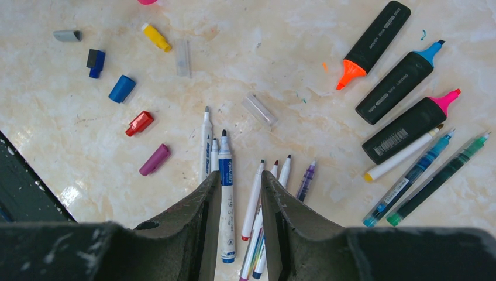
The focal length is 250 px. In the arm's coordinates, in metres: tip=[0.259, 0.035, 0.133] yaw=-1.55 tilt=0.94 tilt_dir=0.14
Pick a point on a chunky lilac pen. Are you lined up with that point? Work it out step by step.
Chunky lilac pen: at (309, 174)
Spot straight below the gripper: (261, 168)
Error right in the image ~ 0.049 m
Error up in the image ~ -0.005 m
Image right, in the arm's axes = (cos(yaw), sin(yaw)) = (cos(-1.55), sin(-1.55)) = (0.021, -1.000)
Image up, in the arm's axes = (-sin(yaw), cos(yaw)) = (1.000, 0.021)
Move = error right * image right + error up * image up = 0.049 * (0.021, -1.000) + (-0.005) * (1.000, 0.021) = (-0.004, -0.049) m
Target = tip + move = (0.259, 0.035) + (-0.004, -0.049) = (0.255, -0.014) m
Length of the move = sqrt((-0.004)**2 + (-0.049)**2) = 0.049 m
Lined up (within 0.02 m)? 0.049 >= 0.02, so no
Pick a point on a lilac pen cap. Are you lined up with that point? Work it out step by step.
Lilac pen cap: at (161, 155)
Spot straight below the gripper: (261, 168)
Error right in the image ~ -0.111 m
Error up in the image ~ 0.013 m
Image right, in the arm's axes = (cos(yaw), sin(yaw)) = (cos(-1.55), sin(-1.55)) = (0.021, -1.000)
Image up, in the arm's axes = (-sin(yaw), cos(yaw)) = (1.000, 0.021)
Move = error right * image right + error up * image up = -0.111 * (0.021, -1.000) + 0.013 * (1.000, 0.021) = (0.011, 0.111) m
Target = tip + move = (0.259, 0.035) + (0.011, 0.111) = (0.270, 0.146) m
Length of the move = sqrt(0.011**2 + 0.111**2) = 0.112 m
Lined up (within 0.02 m)? 0.112 >= 0.02, so no
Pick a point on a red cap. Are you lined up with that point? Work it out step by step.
Red cap: at (143, 119)
Spot straight below the gripper: (261, 168)
Error right in the image ~ -0.132 m
Error up in the image ~ 0.054 m
Image right, in the arm's axes = (cos(yaw), sin(yaw)) = (cos(-1.55), sin(-1.55)) = (0.021, -1.000)
Image up, in the arm's axes = (-sin(yaw), cos(yaw)) = (1.000, 0.021)
Move = error right * image right + error up * image up = -0.132 * (0.021, -1.000) + 0.054 * (1.000, 0.021) = (0.051, 0.133) m
Target = tip + move = (0.259, 0.035) + (0.051, 0.133) = (0.310, 0.168) m
Length of the move = sqrt(0.051**2 + 0.133**2) = 0.142 m
Lined up (within 0.02 m)? 0.142 >= 0.02, so no
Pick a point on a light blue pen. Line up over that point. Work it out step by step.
Light blue pen: at (405, 182)
Spot straight below the gripper: (261, 168)
Error right in the image ~ 0.139 m
Error up in the image ~ -0.011 m
Image right, in the arm's axes = (cos(yaw), sin(yaw)) = (cos(-1.55), sin(-1.55)) = (0.021, -1.000)
Image up, in the arm's axes = (-sin(yaw), cos(yaw)) = (1.000, 0.021)
Move = error right * image right + error up * image up = 0.139 * (0.021, -1.000) + (-0.011) * (1.000, 0.021) = (-0.008, -0.139) m
Target = tip + move = (0.259, 0.035) + (-0.008, -0.139) = (0.251, -0.104) m
Length of the move = sqrt((-0.008)**2 + (-0.139)**2) = 0.139 m
Lined up already (within 0.02 m)? 0.139 >= 0.02, so no
